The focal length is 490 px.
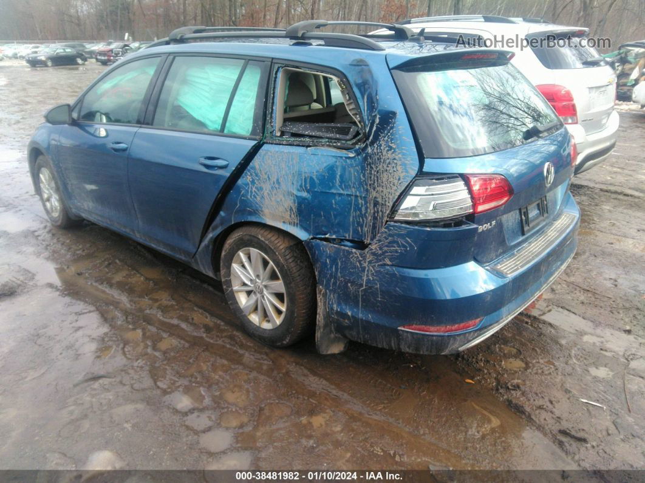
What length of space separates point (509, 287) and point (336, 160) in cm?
108

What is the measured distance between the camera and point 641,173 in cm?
691

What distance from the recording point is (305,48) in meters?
2.76

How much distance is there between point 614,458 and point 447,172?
153 cm

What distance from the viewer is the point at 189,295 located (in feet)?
12.3

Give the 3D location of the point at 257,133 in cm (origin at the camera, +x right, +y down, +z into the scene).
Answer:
(-38, -63, 288)

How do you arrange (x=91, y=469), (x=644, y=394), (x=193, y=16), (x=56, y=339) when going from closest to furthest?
(x=91, y=469)
(x=644, y=394)
(x=56, y=339)
(x=193, y=16)

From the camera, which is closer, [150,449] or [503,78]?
[150,449]

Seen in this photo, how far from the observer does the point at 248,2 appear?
3114 centimetres

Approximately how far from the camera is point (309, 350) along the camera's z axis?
10.2 ft

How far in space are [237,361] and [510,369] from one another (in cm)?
162

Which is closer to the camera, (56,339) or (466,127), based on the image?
(466,127)

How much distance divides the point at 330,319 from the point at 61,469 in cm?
144

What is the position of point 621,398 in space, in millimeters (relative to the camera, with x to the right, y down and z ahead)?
(1610, 847, 2654)

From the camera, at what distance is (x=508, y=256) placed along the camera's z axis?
2.57m

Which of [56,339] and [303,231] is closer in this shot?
[303,231]

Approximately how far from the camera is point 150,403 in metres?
2.64

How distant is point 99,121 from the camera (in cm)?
407

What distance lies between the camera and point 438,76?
8.33 ft

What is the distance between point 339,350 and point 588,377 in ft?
4.70

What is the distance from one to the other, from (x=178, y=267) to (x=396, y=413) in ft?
7.85

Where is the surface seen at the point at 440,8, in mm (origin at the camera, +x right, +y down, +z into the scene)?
(7185, -14185, 30000)

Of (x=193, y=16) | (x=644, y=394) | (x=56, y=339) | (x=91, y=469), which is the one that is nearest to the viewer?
(x=91, y=469)
